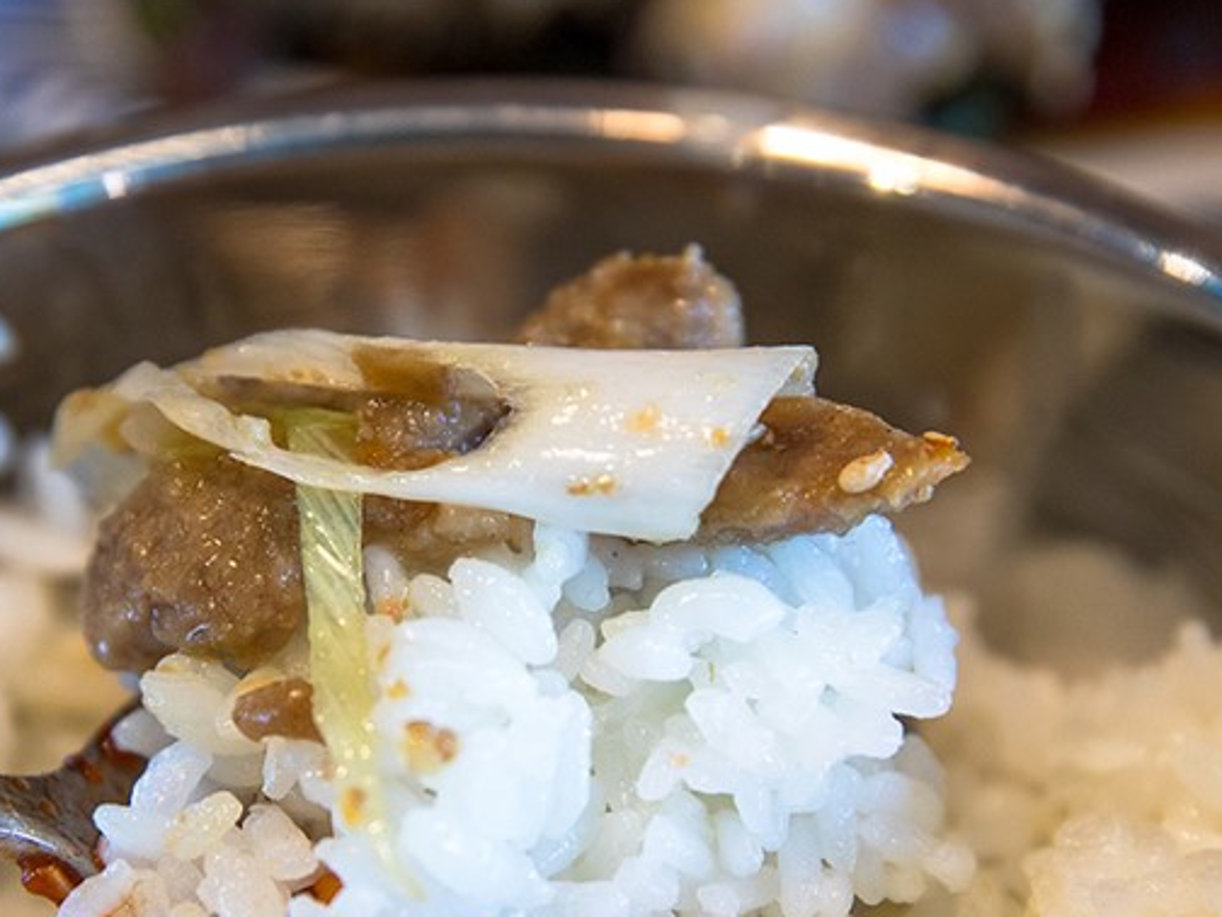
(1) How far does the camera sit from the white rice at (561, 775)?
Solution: Approx. 0.228 metres.
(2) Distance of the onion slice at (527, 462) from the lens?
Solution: Approx. 0.232 metres.
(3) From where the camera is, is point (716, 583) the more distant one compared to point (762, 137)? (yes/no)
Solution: No.
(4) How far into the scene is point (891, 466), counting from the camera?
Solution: Approx. 0.231 metres.
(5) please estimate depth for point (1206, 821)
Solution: Approx. 0.251 metres.
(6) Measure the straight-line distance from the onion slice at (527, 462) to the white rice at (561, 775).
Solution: Approx. 0.022 metres.
